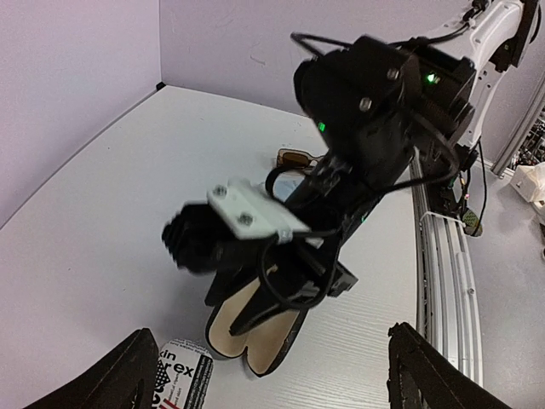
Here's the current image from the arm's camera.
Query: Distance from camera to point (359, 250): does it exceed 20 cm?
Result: Yes
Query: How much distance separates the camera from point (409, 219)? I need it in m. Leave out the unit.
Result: 0.511
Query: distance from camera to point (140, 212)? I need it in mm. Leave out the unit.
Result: 452
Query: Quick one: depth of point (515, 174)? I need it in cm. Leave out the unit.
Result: 62.3
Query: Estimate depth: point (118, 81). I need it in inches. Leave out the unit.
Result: 25.0
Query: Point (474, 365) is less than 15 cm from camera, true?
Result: No
